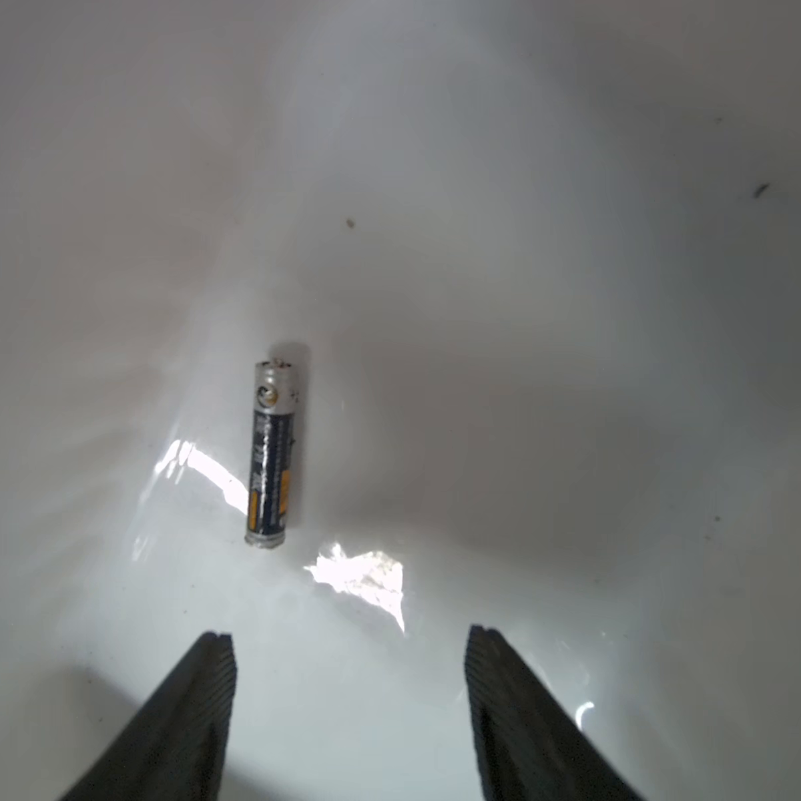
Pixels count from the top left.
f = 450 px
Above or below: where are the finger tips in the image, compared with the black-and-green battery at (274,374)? below
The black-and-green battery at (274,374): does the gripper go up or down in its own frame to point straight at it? up
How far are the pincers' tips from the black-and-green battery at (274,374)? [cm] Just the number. 6
